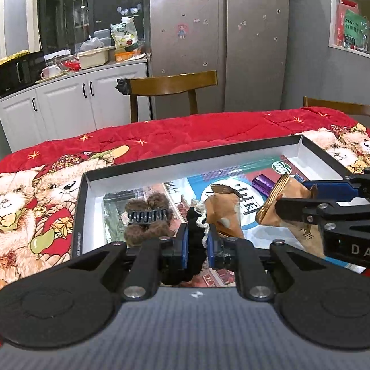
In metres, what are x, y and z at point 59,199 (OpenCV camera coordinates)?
(-0.174, 0.021, 0.259)

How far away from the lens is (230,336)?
4.1 cm

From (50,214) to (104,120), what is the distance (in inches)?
58.00

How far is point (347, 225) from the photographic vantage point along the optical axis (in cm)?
8.9

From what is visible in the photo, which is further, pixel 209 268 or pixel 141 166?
pixel 141 166

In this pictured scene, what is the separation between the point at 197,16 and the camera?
0.92 meters

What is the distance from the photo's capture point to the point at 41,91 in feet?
4.05

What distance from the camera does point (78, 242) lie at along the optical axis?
16.9 centimetres

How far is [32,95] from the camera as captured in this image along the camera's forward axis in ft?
4.01

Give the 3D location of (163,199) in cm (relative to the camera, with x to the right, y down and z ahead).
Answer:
(-2.0, 1.4, 20.1)

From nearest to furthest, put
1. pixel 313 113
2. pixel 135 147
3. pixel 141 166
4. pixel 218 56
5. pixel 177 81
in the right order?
pixel 141 166 → pixel 135 147 → pixel 313 113 → pixel 177 81 → pixel 218 56

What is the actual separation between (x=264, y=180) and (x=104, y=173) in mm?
190

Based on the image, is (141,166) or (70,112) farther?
(70,112)

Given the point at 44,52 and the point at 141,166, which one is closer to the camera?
the point at 141,166

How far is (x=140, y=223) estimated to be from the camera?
18.2 centimetres

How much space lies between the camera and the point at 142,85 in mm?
884

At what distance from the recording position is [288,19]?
3.207ft

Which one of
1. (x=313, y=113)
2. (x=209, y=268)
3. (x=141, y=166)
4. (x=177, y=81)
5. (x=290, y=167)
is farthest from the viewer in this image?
(x=177, y=81)

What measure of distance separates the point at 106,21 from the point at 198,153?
6.386 ft

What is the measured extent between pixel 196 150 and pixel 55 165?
0.823 ft

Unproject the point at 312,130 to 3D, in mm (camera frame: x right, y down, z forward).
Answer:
(271, -117, 386)

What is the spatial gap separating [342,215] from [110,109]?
1647 mm

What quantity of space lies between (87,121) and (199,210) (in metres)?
1.63
